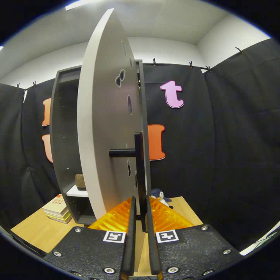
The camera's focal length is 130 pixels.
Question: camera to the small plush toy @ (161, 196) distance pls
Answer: Around 64.2 cm

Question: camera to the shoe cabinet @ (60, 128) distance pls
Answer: Around 47.0 cm

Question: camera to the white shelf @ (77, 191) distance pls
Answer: Around 46.0 cm

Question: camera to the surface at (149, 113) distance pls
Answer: Around 89.9 cm

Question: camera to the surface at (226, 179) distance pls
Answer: Around 84.3 cm

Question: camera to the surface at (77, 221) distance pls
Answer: Around 42.4 cm

